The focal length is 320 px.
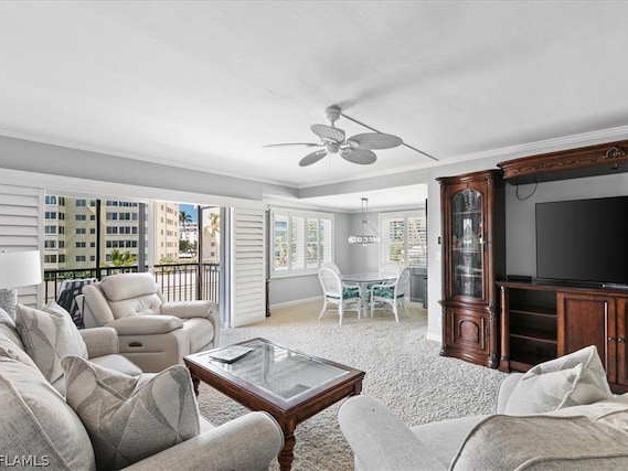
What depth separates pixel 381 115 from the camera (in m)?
2.67

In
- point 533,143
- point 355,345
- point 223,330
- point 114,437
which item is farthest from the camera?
point 223,330

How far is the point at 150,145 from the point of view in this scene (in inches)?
140

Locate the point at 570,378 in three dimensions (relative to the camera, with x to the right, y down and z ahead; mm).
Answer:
(859, 480, 1048)

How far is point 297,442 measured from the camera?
2.05 meters

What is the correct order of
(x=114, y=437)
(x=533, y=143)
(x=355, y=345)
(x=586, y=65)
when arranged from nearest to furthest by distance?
(x=114, y=437)
(x=586, y=65)
(x=533, y=143)
(x=355, y=345)

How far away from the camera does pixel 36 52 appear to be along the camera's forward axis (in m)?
1.88

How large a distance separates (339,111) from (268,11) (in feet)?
3.62

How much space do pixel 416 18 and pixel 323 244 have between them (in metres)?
5.97

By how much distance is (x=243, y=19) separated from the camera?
155 cm

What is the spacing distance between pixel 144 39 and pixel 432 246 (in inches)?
142

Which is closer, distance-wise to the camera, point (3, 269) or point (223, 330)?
point (3, 269)

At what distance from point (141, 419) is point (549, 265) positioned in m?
3.57

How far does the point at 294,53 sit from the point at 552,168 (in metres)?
2.60

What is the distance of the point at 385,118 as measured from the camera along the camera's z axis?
274 centimetres

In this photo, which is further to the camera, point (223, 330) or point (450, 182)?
point (223, 330)

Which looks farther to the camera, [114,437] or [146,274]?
[146,274]

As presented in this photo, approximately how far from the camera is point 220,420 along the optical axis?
2300 millimetres

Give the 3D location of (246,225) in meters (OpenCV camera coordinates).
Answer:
(-1.05, -0.16, 5.09)

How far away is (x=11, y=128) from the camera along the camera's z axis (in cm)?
310

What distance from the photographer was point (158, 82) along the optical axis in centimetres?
219

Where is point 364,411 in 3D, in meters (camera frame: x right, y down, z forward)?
(0.19, 0.64, 1.17)

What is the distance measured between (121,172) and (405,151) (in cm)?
335
